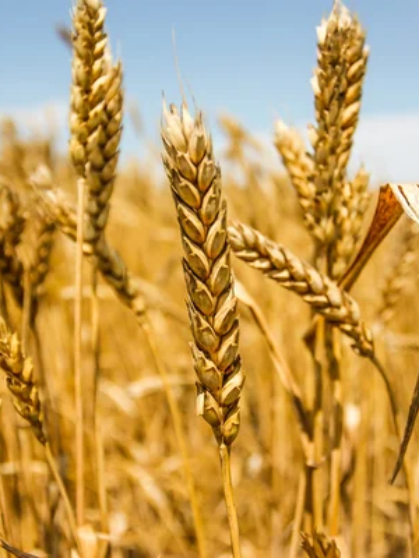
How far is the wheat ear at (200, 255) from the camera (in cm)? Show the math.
Edges: (183, 107), (231, 445)
Real span ≈ 8.9 cm
Span in pixels = √((231 - 183)² + (445 - 107)²) = 341 px
Focal length ≈ 990 px
Depth = focal length · real span / span in pixels = 990 · 8.9 / 341 = 25.8 cm
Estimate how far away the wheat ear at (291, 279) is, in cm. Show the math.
Edges: (228, 225), (373, 338)
Real span ≈ 5.6 cm
Span in pixels = √((373 - 228)² + (338 - 225)²) = 184 px
Depth = focal length · real span / span in pixels = 990 · 5.6 / 184 = 30.1 cm
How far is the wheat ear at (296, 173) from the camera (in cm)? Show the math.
Edges: (275, 124), (314, 227)
Real span ≈ 4.0 cm
Span in pixels = √((314 - 275)² + (227 - 124)²) = 110 px
Depth = focal length · real span / span in pixels = 990 · 4.0 / 110 = 36.0 cm
